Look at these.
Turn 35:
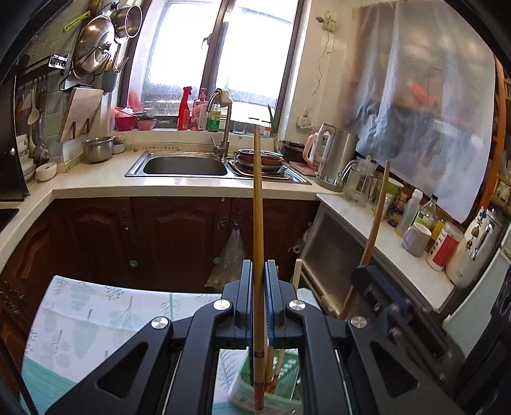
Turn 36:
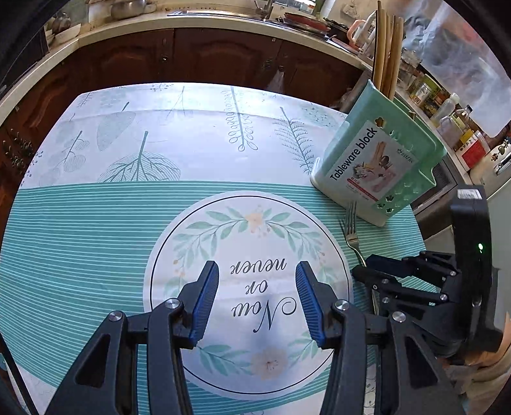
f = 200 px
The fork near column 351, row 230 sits 22.3 centimeters from the camera.
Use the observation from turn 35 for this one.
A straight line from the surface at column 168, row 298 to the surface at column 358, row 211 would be 71.5 centimeters long.
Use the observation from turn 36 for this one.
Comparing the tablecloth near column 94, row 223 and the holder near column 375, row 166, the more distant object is the holder.
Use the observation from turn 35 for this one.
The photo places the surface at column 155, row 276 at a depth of 74.6 centimeters.
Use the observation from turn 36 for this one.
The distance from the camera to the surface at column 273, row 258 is 18.0 centimeters.
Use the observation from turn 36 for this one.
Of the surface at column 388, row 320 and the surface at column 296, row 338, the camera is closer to the surface at column 388, row 320.
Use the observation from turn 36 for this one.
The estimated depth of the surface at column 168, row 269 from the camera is 15.0 centimeters.
